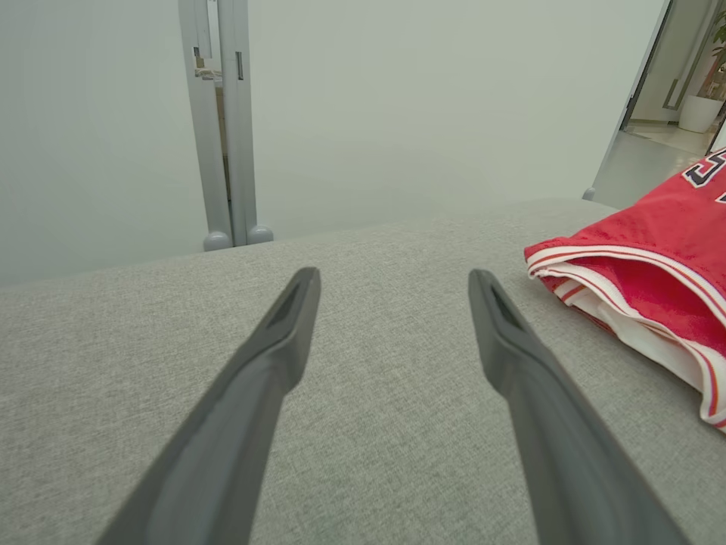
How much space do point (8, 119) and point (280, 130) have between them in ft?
1.063

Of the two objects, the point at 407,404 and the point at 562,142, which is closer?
the point at 407,404

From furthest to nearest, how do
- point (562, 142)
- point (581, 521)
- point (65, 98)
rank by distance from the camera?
point (562, 142), point (65, 98), point (581, 521)

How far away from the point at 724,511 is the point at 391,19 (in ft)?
2.172

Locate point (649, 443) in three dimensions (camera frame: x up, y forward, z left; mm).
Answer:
(-91, 186, -152)

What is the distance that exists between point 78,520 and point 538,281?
0.320 meters

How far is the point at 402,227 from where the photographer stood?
0.403m

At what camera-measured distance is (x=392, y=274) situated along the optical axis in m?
0.302

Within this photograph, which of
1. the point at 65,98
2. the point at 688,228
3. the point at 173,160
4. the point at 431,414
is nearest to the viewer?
the point at 431,414

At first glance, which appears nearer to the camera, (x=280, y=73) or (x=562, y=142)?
(x=280, y=73)

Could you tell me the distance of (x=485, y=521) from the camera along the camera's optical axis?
0.149 metres

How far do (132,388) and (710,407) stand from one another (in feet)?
1.034

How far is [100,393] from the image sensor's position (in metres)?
0.184

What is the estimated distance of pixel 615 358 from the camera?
237 millimetres

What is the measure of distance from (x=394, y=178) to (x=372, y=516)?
2.104 ft

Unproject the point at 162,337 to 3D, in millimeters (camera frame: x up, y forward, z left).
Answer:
(-37, 220, 116)

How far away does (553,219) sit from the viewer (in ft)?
1.520

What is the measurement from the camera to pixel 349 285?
0.284 m

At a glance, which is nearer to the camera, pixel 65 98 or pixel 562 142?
pixel 65 98

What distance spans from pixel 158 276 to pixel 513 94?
77.0 cm

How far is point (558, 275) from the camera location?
27.1cm

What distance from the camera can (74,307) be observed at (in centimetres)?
24.3

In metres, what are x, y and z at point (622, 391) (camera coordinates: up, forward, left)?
(-0.072, 0.214, -0.156)
